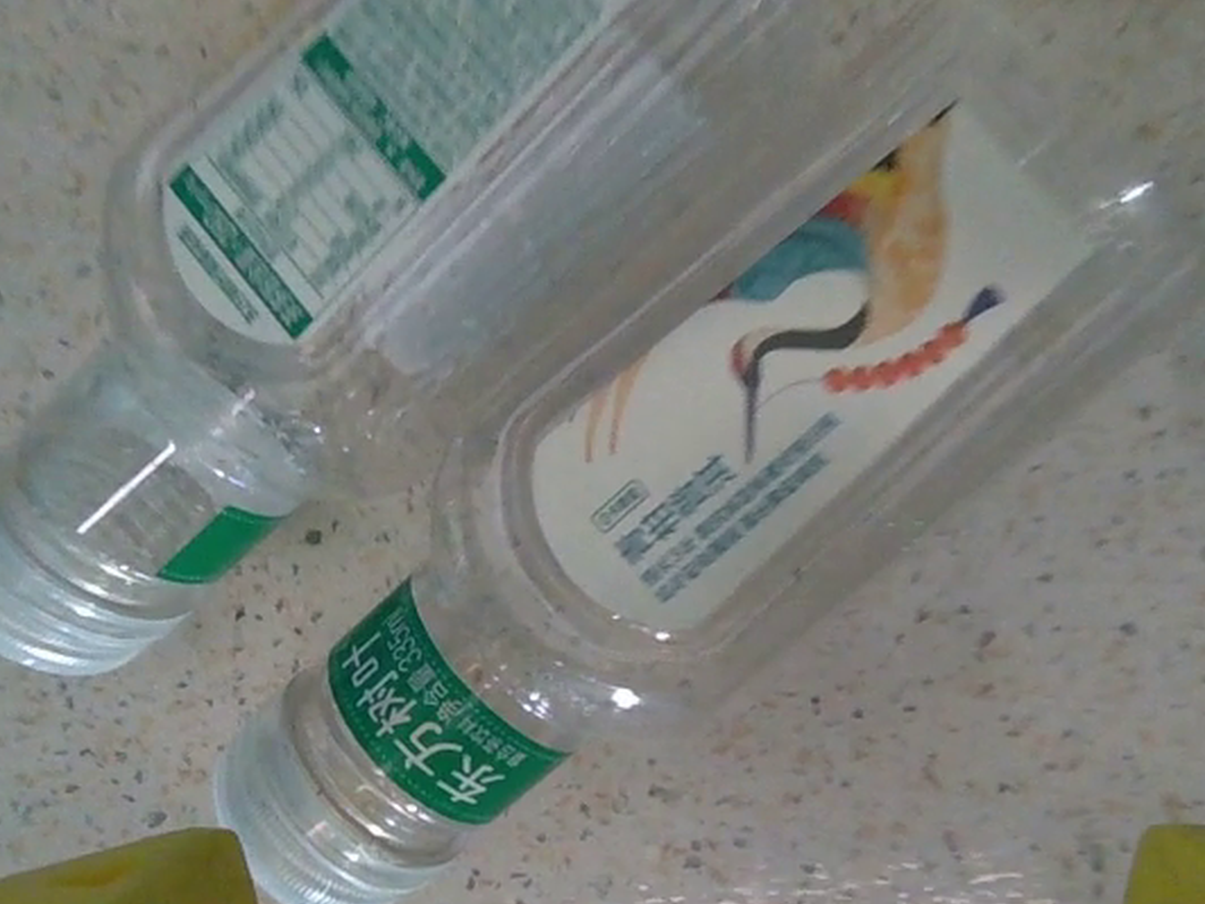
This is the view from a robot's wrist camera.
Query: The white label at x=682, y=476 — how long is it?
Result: about 7.6 centimetres
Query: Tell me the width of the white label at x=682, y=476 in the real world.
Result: about 2.9 centimetres
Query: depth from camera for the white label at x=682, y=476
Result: about 11.4 centimetres
